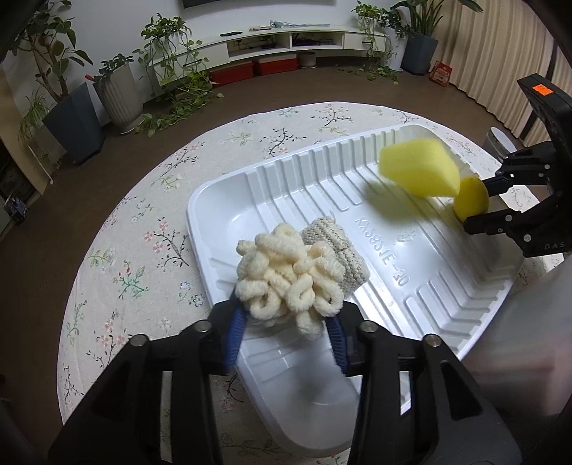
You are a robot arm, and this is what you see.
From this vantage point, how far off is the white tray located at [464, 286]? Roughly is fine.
14 centimeters
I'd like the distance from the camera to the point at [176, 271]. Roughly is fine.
15 centimeters
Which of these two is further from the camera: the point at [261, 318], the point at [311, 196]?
The point at [311, 196]
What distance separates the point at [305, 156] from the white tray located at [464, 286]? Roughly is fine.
18 centimeters
